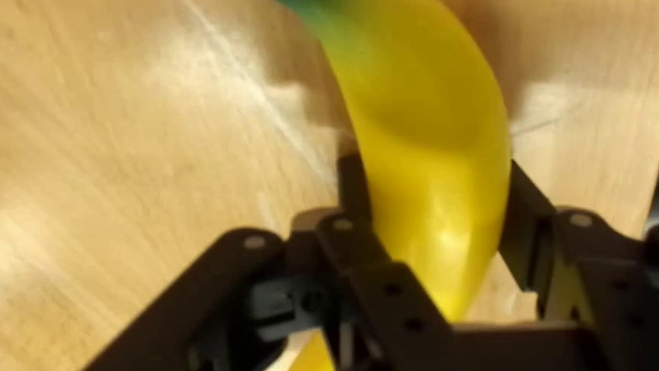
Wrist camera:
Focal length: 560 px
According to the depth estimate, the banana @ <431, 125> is 122 millimeters from the camera.
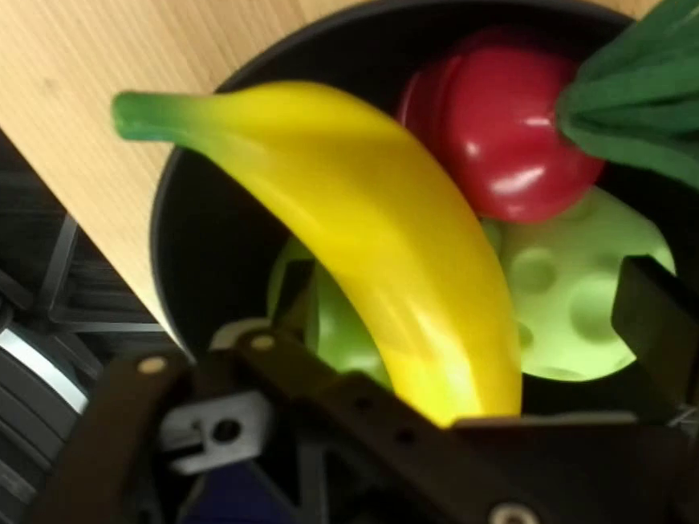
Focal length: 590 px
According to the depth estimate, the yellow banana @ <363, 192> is 113 millimeters from the camera.
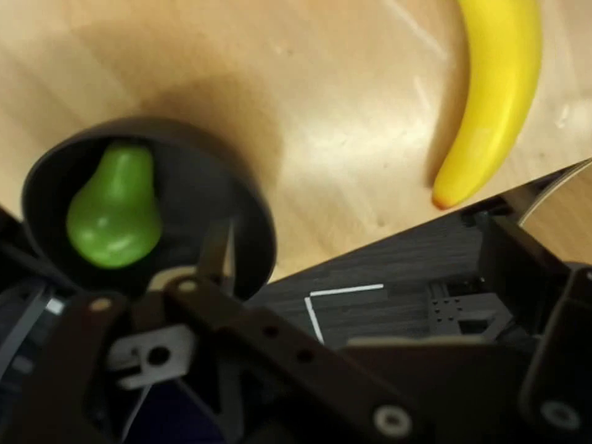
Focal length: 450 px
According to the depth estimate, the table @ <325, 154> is 330 millimeters from the camera.
